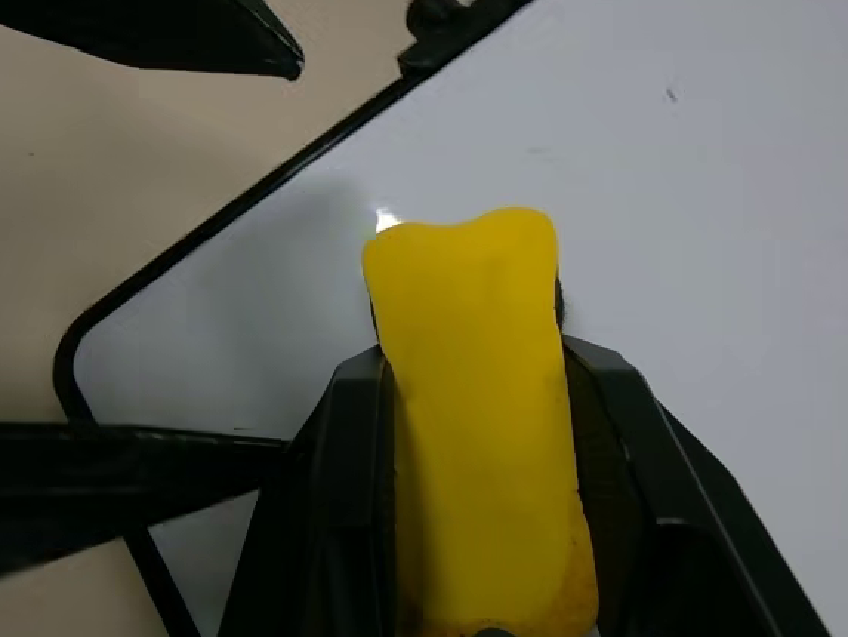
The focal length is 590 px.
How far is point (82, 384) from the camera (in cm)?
11.5
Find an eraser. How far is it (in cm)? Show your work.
Pixel: (474, 402)
Opposite edges: (460, 225), (500, 629)
Size in the image = sqrt((500 - 460)**2 + (629 - 225)**2) = 406 px
Physical size ~ 6.3 cm
Depth = focal length * physical size / size in the image = 590 * 6.3 / 406 = 9.2 cm
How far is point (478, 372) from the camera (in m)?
0.090
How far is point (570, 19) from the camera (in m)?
0.138
